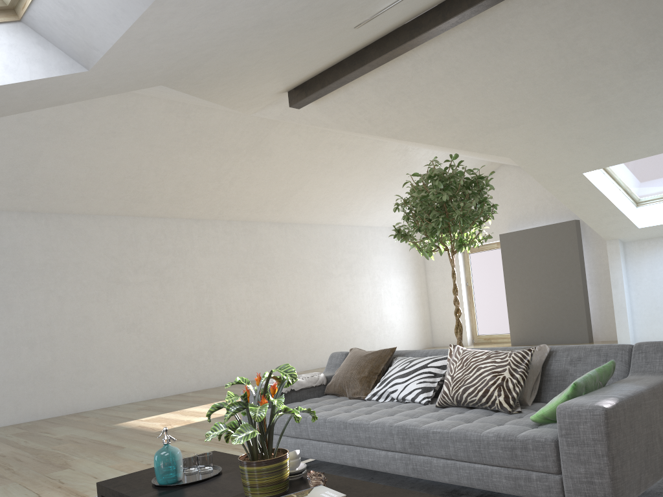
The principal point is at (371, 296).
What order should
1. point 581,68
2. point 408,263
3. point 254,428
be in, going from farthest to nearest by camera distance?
point 408,263, point 581,68, point 254,428

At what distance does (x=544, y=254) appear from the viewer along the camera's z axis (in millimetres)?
10859

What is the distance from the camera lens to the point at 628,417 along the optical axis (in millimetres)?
2243

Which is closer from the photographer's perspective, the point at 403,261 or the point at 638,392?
the point at 638,392

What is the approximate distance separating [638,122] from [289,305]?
6479 mm

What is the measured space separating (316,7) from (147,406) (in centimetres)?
597

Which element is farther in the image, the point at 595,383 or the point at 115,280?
the point at 115,280

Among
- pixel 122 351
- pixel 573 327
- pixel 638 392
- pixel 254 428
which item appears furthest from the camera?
pixel 573 327

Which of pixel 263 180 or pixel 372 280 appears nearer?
pixel 263 180

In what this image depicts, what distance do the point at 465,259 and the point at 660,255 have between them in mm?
4561

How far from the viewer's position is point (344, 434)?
3147 mm

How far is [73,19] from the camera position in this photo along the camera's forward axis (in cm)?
288

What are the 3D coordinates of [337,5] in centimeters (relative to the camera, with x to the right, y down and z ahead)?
(-23, -197, 389)

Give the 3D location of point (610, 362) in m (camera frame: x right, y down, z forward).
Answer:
(1.08, 0.30, 2.59)

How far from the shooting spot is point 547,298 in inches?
428

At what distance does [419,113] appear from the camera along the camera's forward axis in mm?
6866

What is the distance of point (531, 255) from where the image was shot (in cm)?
1105

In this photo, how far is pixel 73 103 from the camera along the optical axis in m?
6.28

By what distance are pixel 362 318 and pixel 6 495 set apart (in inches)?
328

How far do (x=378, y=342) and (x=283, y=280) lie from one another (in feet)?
8.71

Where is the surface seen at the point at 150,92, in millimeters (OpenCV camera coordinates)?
(-2194, -2022, 5713)

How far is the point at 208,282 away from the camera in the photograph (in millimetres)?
9460

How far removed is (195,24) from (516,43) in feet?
11.4
